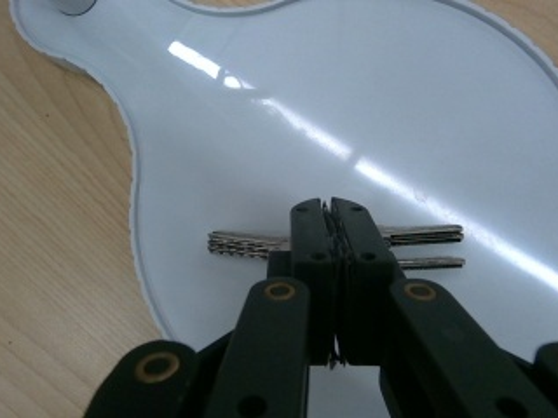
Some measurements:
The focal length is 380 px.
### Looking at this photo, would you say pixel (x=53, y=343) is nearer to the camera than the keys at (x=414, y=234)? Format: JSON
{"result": false}

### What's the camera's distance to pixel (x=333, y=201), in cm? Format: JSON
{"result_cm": 12.3}

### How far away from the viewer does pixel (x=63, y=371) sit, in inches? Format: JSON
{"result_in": 6.5}

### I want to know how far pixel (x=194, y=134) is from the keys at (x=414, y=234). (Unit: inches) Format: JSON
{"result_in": 3.6}

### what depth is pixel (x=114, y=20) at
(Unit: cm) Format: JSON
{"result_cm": 15.6}

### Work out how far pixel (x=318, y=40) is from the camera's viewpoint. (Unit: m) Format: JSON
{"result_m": 0.144}

